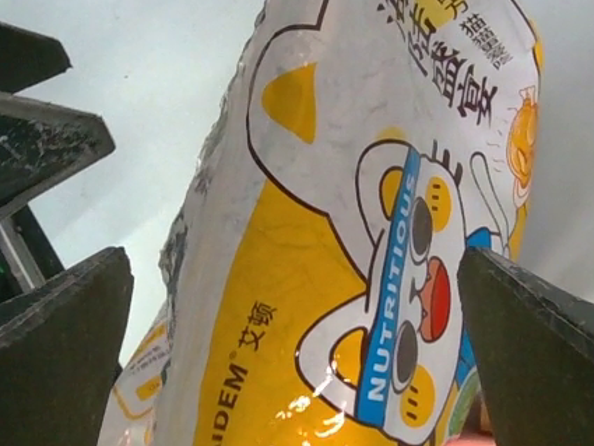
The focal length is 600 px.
What's farther from the viewpoint: the point at x=390, y=204 or the point at x=73, y=431? -> point at x=390, y=204
If I'm looking through this camera, how far away is the point at x=529, y=155, in cm? Just the number. -> 30.2
Please compute the straight-line distance between the point at x=390, y=204 and the point at x=449, y=411. (in cm) Just the number. -> 9.3
